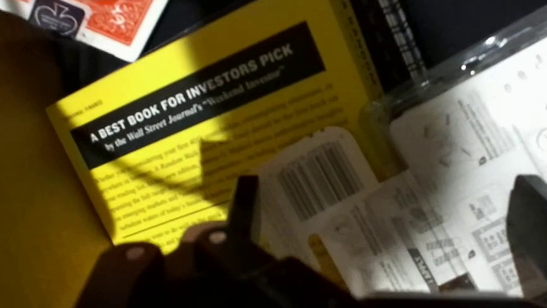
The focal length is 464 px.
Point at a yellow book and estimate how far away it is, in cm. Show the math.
Position in the image: (178, 161)
Opposite edges: (82, 181), (370, 58)
Size in the image = √((370 - 82)² + (181 - 58)²) = 313 px
Physical size ≈ 13.9 cm
Distance from the camera = focal length · physical size / size in the image = 464 · 13.9 / 313 = 20.6 cm
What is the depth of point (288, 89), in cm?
18.0
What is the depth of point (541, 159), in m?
0.17
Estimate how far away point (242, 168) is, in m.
0.19
